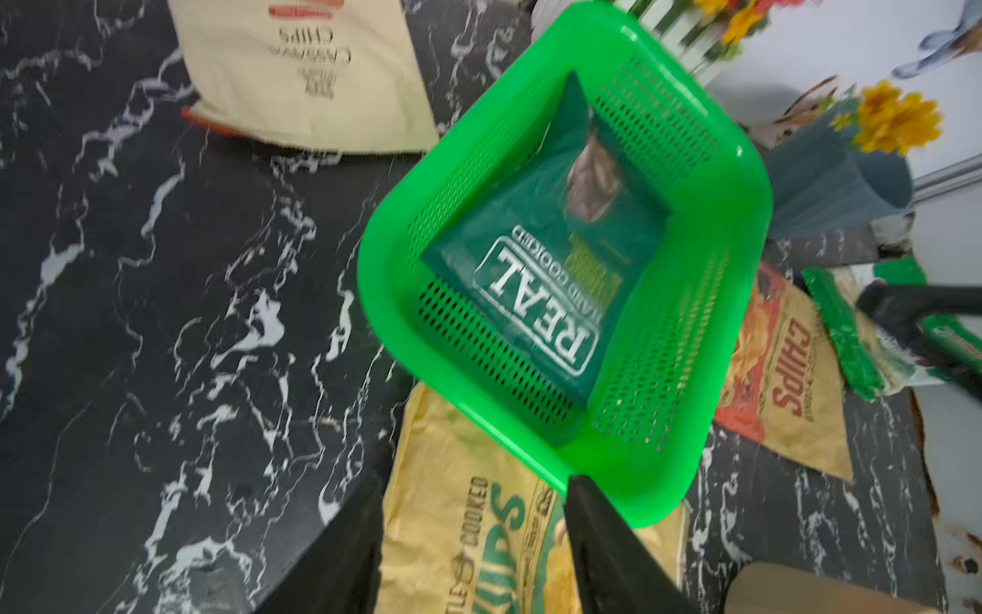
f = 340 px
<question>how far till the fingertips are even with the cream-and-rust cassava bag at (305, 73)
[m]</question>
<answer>0.281</answer>
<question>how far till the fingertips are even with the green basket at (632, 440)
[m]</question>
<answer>0.131</answer>
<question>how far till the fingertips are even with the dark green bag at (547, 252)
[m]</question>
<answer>0.238</answer>
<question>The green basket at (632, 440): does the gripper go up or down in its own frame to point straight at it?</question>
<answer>down</answer>
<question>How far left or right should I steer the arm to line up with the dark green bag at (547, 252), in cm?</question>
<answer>right: 6.1</answer>
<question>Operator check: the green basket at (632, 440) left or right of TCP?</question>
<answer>right</answer>
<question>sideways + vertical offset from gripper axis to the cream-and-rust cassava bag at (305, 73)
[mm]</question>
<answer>left: 149 and up: 117</answer>
